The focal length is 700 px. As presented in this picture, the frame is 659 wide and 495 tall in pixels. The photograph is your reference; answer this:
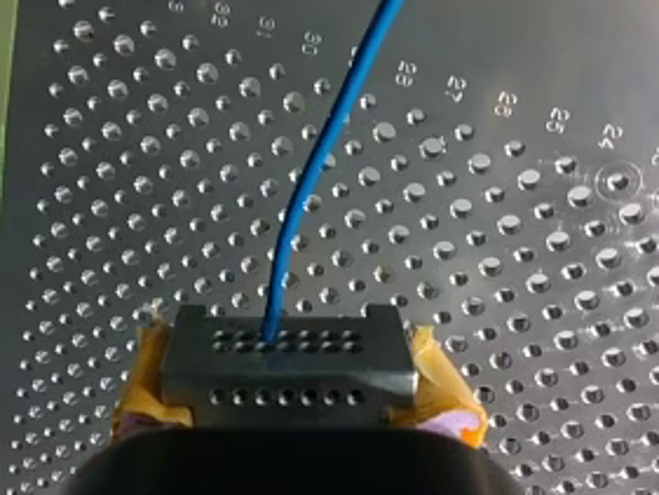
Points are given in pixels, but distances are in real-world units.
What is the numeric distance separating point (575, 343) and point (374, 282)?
88 millimetres

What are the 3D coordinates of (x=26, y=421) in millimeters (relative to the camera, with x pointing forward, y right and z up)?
(402, -177, -102)

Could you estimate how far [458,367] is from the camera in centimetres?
32.3

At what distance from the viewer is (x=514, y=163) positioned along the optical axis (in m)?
0.28

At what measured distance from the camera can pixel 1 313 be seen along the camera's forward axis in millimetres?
376

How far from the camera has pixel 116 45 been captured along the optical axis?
0.999 ft

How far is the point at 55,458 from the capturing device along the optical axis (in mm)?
408

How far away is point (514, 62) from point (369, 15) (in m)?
0.06

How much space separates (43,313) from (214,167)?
0.14 metres

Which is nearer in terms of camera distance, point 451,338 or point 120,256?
point 451,338

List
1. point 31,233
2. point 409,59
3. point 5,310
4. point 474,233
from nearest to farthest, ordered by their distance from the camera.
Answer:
1. point 409,59
2. point 474,233
3. point 31,233
4. point 5,310

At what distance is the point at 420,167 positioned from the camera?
0.966 ft

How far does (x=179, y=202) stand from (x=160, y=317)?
0.06 metres

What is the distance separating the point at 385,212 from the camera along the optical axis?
1.000ft

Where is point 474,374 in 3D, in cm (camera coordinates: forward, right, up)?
(32.5, 6.5, -5.7)

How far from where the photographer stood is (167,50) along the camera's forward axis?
300 mm

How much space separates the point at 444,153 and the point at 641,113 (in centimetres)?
7.1

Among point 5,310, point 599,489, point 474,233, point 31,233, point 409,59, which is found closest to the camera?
point 409,59

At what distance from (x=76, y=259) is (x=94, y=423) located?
0.330 feet

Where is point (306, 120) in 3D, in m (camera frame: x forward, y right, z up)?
(0.297, -0.010, 0.053)

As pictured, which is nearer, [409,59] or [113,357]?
[409,59]

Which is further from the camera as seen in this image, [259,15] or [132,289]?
[132,289]

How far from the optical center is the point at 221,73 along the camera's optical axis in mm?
299
